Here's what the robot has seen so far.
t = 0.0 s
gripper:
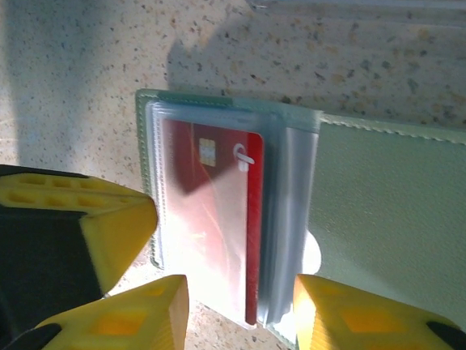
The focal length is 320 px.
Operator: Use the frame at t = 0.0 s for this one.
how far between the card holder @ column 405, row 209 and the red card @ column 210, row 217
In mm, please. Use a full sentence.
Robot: The card holder @ column 405, row 209 and the red card @ column 210, row 217 are 78 millimeters apart.
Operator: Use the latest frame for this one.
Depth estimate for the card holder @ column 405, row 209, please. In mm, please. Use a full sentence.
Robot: The z-distance from the camera to the card holder @ column 405, row 209 is 94 millimeters.
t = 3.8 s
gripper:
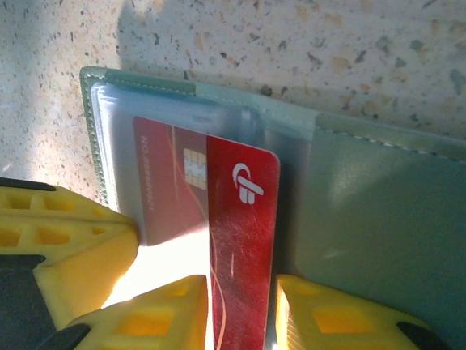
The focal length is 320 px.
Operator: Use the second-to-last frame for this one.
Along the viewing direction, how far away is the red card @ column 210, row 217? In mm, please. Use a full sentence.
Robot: From where the picture was taken, the red card @ column 210, row 217 is about 141 millimeters away.
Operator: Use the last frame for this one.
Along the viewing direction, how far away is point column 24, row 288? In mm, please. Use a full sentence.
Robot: The distance between the lens and point column 24, row 288 is 86 millimeters.
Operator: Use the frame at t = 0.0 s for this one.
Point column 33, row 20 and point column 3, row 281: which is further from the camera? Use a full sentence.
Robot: Comparing point column 33, row 20 with point column 3, row 281, the object at greater depth is point column 33, row 20.
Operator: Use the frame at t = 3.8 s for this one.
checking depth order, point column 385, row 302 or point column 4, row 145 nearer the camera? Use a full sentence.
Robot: Of point column 385, row 302 and point column 4, row 145, the camera is closer to point column 385, row 302.
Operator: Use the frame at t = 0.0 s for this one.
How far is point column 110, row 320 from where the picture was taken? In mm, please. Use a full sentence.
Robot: The distance from the camera to point column 110, row 320 is 71 millimeters.
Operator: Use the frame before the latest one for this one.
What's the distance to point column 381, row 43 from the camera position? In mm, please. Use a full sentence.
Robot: Measured from the camera, point column 381, row 43 is 92 millimeters away.
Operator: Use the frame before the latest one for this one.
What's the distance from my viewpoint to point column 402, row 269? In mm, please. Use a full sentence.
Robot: The distance from the camera to point column 402, row 269 is 97 millimeters.
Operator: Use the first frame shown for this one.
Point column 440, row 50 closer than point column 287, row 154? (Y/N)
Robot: Y
